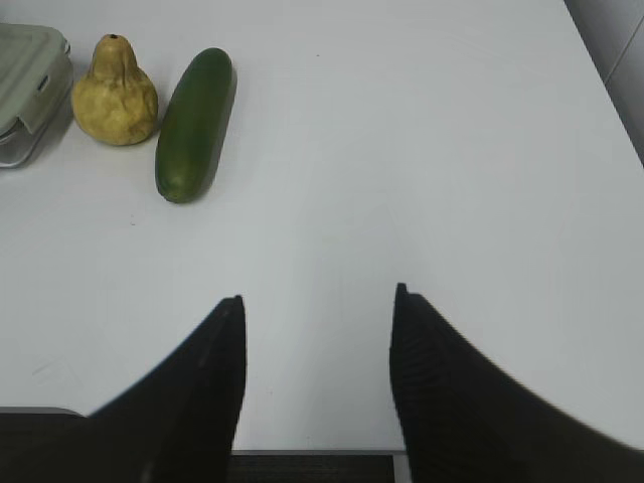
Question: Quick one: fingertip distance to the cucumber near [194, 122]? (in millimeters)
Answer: 330 millimeters

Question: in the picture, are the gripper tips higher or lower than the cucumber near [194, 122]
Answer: lower

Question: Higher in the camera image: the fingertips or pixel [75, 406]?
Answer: the fingertips

